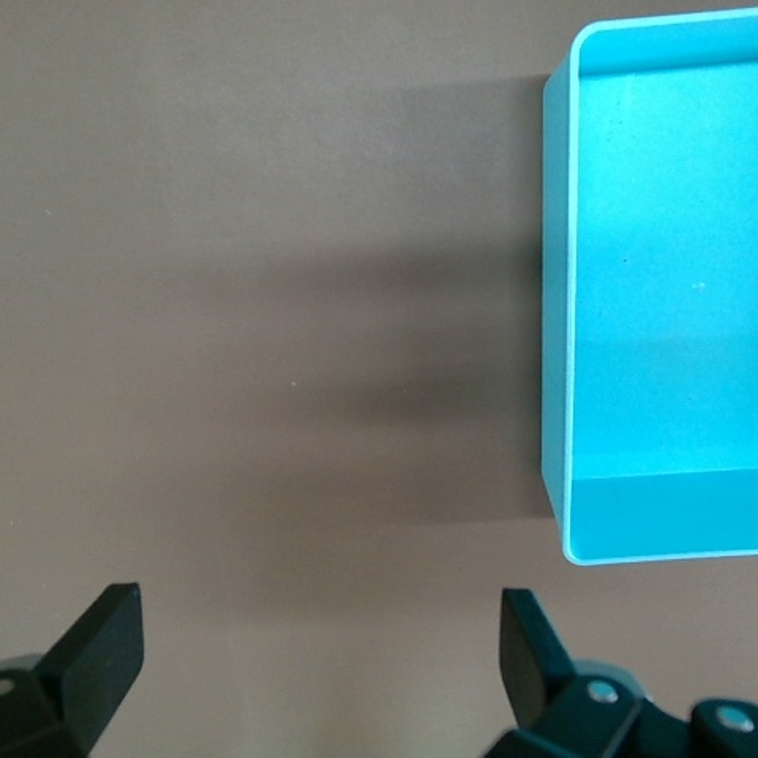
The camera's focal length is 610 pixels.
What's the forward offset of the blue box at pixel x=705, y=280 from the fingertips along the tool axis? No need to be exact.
Looks like 0.29 m.

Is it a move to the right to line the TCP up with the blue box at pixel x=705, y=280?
yes

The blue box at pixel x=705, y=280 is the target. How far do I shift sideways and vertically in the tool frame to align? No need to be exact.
Go 0.26 m to the right and 0.10 m up.

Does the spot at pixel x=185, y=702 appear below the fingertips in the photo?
Yes.

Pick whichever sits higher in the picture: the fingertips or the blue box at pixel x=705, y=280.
The blue box at pixel x=705, y=280 is higher in the picture.

